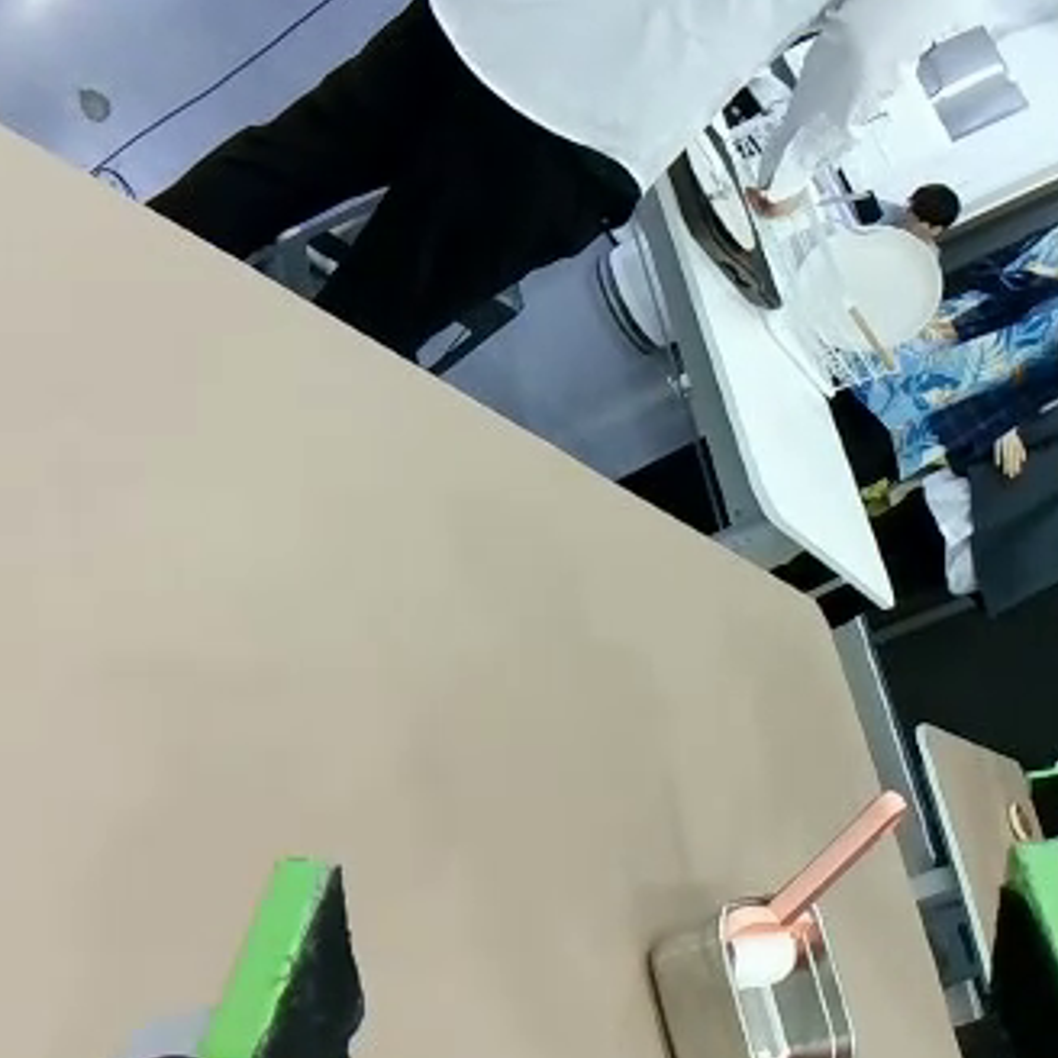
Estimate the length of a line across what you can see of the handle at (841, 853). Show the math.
Actual size ≈ 11.1 cm
Endpoints: (774, 919), (901, 796)
Size in pixels = sqrt((901 - 774)^2 + (919 - 796)^2) = 177 px
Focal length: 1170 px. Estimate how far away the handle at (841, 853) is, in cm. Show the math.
Depth = focal length * actual size / size in pixels = 1170 * 11.1 / 177 = 73.4 cm
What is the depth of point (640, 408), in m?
3.575
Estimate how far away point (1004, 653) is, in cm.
335.9
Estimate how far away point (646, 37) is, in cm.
109.0
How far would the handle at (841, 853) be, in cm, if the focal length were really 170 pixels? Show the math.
Depth = focal length * actual size / size in pixels = 170 * 11.1 / 177 = 10.7 cm
